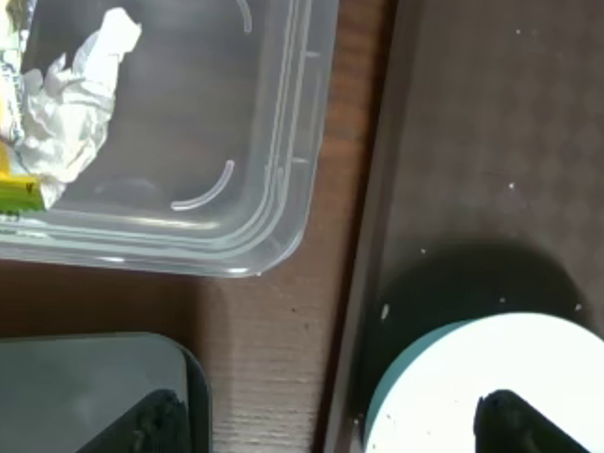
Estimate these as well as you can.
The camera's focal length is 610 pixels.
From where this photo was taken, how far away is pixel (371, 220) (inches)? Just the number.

10.6

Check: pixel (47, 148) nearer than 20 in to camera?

Yep

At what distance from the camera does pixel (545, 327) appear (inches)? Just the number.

9.3

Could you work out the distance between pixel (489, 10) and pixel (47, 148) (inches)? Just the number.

7.9

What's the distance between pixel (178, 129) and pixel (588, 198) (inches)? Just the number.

7.6

